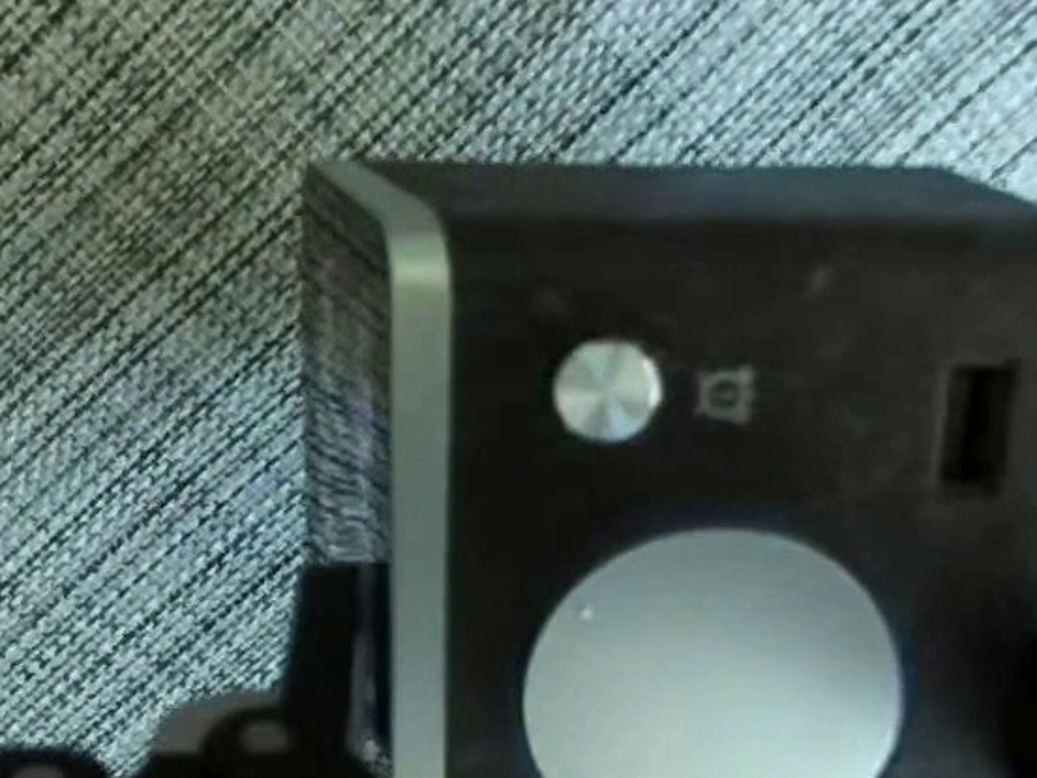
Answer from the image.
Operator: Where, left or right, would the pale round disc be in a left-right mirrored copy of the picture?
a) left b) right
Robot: a)
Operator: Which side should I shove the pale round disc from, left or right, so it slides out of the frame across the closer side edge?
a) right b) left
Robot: b)
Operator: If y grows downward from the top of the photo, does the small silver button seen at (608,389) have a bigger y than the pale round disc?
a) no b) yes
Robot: a)
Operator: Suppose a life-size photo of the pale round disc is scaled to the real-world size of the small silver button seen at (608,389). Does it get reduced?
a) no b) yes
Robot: b)
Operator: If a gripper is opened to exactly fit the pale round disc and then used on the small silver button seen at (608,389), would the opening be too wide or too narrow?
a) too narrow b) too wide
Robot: b)
